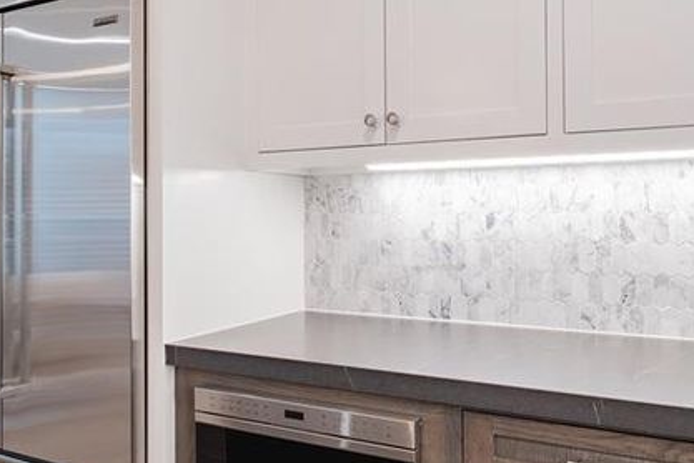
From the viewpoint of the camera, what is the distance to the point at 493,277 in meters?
2.10

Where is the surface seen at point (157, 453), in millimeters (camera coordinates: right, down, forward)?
(-491, 578, 1891)

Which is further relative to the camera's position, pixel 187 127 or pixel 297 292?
pixel 297 292

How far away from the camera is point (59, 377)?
2.00 meters

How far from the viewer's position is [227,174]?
6.92ft

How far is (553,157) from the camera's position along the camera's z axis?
1.71 m

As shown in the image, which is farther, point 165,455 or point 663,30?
point 165,455

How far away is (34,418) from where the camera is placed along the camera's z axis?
205cm

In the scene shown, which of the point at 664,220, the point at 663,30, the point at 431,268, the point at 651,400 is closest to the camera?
the point at 651,400

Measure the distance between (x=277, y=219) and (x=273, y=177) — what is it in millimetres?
137

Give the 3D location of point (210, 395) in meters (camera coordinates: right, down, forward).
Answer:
(-0.34, 0.42, 1.84)

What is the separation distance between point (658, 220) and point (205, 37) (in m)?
1.35

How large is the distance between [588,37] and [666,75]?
0.20 m

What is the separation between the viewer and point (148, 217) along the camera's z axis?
6.18 ft

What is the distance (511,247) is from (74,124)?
4.21 ft

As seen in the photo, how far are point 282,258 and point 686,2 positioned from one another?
141cm

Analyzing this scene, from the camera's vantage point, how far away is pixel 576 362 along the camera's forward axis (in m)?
1.59

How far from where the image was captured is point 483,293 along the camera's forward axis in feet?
6.94

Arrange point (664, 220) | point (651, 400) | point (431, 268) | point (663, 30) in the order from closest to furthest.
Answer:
point (651, 400) < point (663, 30) < point (664, 220) < point (431, 268)

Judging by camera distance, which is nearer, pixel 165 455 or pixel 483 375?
pixel 483 375

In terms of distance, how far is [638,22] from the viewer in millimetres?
1574

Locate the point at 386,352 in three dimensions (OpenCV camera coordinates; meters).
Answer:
(0.10, 0.29, 1.74)

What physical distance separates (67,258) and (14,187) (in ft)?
0.95
